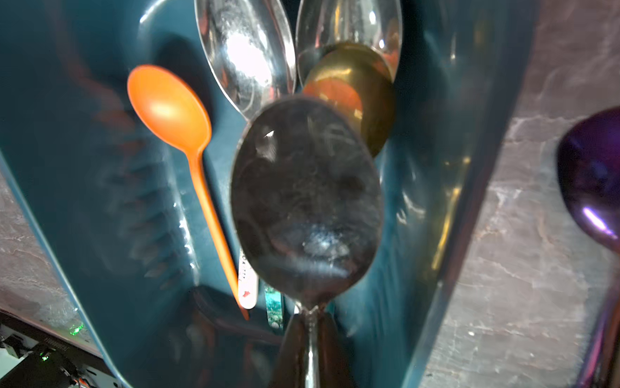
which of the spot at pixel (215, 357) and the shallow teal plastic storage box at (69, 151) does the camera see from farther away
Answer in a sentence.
Measured from the camera, the farther of the spot at pixel (215, 357) and the shallow teal plastic storage box at (69, 151) is the spot at pixel (215, 357).
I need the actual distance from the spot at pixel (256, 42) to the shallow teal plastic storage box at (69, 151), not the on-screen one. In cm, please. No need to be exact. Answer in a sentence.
The 3D distance between the spot at pixel (256, 42) and the shallow teal plastic storage box at (69, 151) comes to 10 cm.
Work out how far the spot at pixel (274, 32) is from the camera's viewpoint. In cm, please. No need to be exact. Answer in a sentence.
The spot at pixel (274, 32) appears at a camera distance of 9 cm.
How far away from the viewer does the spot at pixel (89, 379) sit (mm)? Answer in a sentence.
Along the camera's viewing axis, the spot at pixel (89, 379) is 311 mm out.
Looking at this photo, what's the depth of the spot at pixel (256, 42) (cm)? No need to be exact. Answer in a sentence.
Looking through the camera, the spot at pixel (256, 42) is about 10 cm away.
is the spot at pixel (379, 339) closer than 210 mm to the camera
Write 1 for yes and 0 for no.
1
